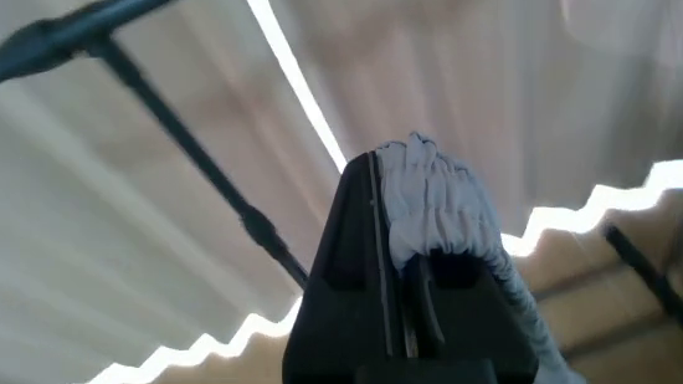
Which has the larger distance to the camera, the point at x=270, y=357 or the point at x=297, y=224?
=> point at x=270, y=357
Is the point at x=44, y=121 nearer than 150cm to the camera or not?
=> Yes
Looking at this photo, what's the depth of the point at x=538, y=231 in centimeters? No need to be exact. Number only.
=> 124
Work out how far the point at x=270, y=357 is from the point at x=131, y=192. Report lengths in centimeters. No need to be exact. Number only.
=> 75
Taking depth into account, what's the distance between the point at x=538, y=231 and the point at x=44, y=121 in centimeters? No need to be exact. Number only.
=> 127
